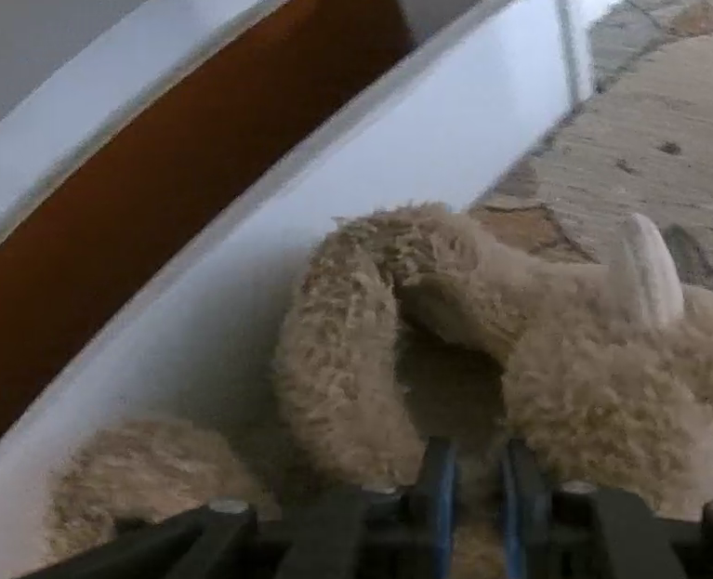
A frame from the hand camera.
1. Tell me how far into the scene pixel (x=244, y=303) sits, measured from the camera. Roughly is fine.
around 26 cm
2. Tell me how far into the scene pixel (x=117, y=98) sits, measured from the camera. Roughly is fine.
around 33 cm
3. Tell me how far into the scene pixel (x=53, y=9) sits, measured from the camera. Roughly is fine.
around 19 cm
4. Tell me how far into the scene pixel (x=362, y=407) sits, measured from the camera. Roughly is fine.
around 19 cm
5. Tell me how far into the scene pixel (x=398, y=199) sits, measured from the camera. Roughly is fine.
around 29 cm
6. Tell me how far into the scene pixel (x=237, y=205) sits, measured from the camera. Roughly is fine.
around 25 cm
